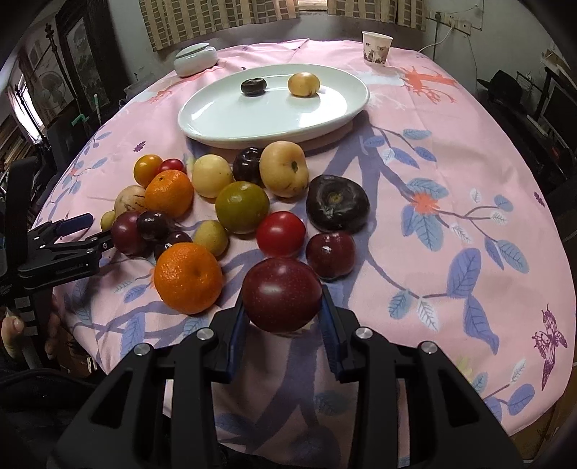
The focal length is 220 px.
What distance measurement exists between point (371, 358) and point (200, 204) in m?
0.177

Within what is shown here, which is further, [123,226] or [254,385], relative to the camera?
[123,226]

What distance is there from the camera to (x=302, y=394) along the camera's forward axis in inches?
3.44

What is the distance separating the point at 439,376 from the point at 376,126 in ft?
0.834

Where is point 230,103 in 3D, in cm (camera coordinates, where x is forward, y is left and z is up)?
(29.2, 8.5, 20.5)

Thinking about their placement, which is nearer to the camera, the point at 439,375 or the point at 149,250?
the point at 439,375

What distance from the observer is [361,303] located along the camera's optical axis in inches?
5.17

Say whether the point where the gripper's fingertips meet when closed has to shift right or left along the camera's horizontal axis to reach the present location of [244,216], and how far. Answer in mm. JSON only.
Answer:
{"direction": "left", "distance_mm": 29}

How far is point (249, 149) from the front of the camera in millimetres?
182

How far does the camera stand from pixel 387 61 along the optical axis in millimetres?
380

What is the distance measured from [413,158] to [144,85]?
4.337 feet

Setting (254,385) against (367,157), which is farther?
(367,157)

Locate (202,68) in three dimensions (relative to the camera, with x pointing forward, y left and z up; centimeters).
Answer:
(47.5, 24.2, 48.6)

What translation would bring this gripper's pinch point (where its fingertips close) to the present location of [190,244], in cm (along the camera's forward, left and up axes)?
(0.1, 6.0, 3.1)

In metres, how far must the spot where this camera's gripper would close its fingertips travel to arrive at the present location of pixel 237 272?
0.042

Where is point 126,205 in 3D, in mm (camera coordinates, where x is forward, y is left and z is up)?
(169, 150, 29)

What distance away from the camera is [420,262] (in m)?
0.136

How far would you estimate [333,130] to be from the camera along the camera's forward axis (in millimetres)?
202

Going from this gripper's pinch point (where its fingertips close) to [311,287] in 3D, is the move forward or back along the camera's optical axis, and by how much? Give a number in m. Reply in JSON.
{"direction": "back", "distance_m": 0.030}

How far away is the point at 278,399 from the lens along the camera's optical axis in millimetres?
87

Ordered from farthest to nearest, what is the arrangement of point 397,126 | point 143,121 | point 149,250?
1. point 143,121
2. point 397,126
3. point 149,250

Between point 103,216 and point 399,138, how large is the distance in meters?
0.335

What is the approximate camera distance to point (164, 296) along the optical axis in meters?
0.114

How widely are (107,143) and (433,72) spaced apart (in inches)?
29.57

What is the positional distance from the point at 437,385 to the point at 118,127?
61.0cm

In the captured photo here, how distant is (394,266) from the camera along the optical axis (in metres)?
0.140

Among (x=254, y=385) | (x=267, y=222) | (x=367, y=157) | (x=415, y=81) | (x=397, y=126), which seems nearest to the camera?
(x=254, y=385)
